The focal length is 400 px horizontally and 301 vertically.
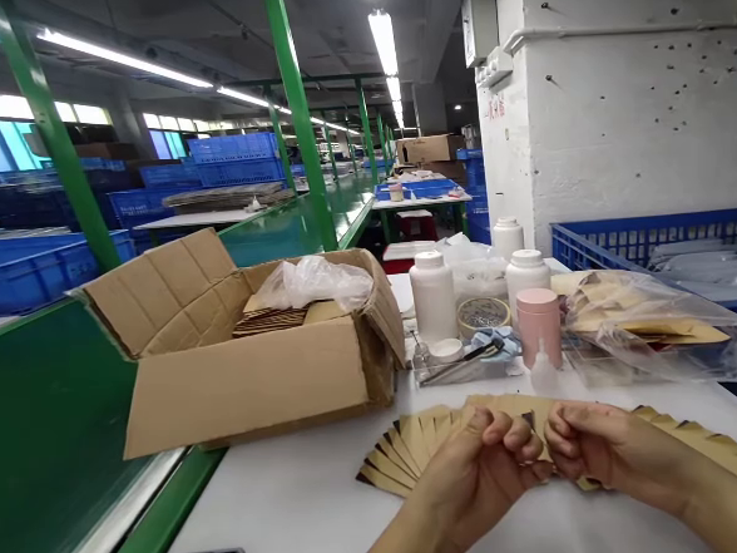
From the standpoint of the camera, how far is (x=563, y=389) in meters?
0.524

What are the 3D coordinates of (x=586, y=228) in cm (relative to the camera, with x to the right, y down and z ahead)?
(63.3, -17.8, 107.5)

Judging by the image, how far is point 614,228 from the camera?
3.483ft

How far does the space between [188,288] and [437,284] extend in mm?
357

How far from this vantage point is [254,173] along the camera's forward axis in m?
3.093

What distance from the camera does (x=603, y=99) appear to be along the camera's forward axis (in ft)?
2.978

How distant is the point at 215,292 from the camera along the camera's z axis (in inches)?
27.33

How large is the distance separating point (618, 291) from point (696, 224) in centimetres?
80.5

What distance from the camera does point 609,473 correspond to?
334 millimetres

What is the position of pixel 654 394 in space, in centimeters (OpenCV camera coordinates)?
(34.7, 19.2, 47.3)

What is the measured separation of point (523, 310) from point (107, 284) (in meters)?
0.482

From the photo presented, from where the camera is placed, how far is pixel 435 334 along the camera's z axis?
664 millimetres

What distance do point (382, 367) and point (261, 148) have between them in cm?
288.8

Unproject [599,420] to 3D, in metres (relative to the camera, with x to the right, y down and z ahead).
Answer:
(0.179, 0.148, 0.312)

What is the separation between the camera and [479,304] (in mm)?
695

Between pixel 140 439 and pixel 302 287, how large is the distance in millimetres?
277

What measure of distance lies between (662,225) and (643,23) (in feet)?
2.371

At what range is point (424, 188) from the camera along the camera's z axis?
8.097ft
